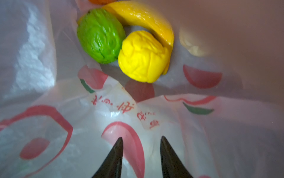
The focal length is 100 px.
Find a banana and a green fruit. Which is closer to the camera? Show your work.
Banana: pixel (146, 16), depth ≈ 15.5 cm
Green fruit: pixel (100, 36), depth ≈ 13.0 cm
Compare the depths: 13.0 < 15.5
Answer: green fruit
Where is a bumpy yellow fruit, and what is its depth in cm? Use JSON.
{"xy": [138, 50], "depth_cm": 12.1}
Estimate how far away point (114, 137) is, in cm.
18.1
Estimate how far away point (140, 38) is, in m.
0.124
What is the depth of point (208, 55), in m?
0.165
